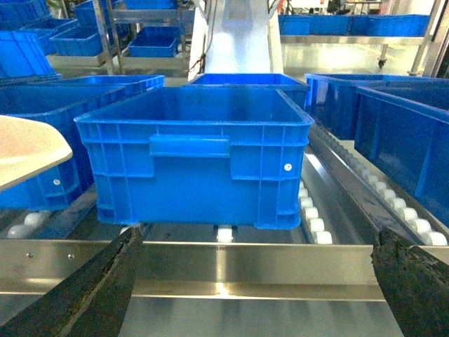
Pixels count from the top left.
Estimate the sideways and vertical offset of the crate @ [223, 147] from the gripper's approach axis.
In the end effector's frame, pointing the fingers straight at the crate @ [223, 147] calls for a shift of 2.1 centimetres left and 7.9 centimetres down.

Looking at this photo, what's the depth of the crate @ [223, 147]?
Looking through the camera, the crate @ [223, 147] is about 35.8 centimetres away.

